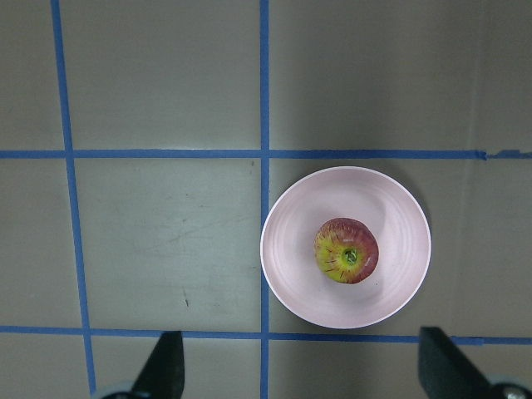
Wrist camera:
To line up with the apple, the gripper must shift right.
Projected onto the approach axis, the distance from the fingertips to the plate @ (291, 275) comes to 31.7 centimetres.
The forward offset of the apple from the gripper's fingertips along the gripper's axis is 24.4 centimetres.
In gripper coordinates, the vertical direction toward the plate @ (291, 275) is down.
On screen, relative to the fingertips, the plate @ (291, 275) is higher.
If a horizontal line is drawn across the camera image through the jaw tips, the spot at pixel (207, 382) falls below it.
